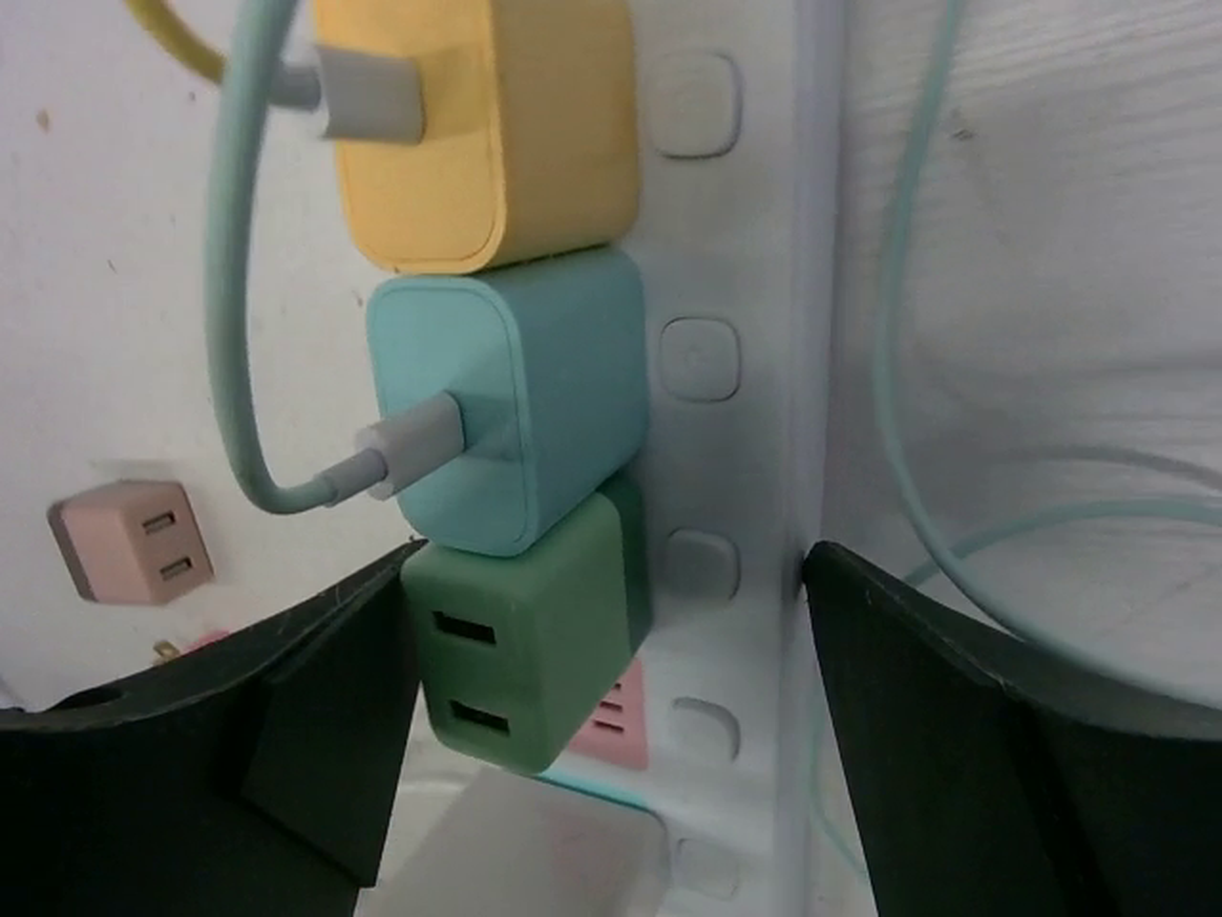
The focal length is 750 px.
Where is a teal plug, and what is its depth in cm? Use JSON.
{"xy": [537, 344], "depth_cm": 10.8}
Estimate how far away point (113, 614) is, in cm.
33.1
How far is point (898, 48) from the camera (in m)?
0.132
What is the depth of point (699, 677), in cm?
15.8
